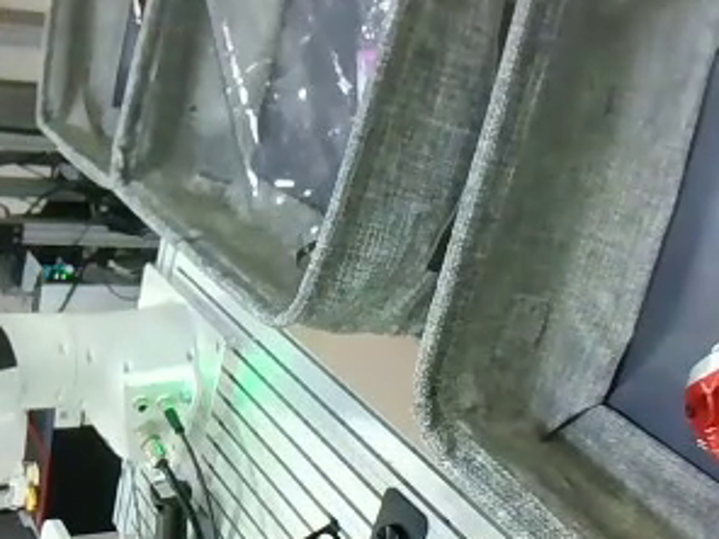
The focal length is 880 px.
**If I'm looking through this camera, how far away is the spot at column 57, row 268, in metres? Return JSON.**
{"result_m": 2.553}

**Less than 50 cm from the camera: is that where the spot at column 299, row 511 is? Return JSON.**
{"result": false}

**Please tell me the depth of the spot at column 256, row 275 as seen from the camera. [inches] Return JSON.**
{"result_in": 18.6}

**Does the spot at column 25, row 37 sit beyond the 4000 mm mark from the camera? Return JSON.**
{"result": false}

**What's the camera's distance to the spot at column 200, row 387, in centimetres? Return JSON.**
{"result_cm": 98.7}

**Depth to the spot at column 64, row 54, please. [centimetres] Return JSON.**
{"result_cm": 86.4}

